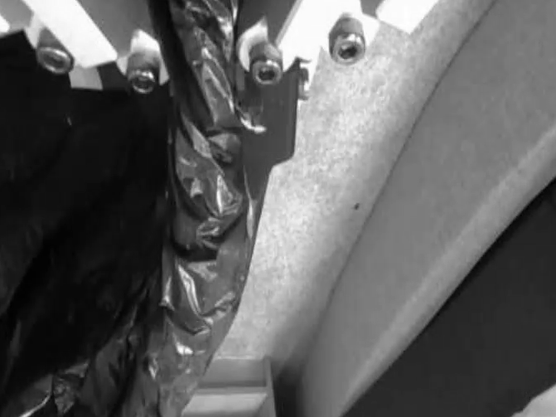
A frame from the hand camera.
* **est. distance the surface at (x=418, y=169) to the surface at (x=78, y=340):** 46.4 cm
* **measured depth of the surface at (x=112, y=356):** 15.1 cm
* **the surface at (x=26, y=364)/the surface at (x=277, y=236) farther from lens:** the surface at (x=277, y=236)
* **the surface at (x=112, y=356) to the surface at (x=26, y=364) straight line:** 3.8 cm
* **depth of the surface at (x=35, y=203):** 20.6 cm
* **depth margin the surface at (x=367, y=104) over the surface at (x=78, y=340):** 33.9 cm
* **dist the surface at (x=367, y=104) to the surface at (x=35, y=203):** 39.0 cm
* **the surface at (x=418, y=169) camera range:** 53.3 cm
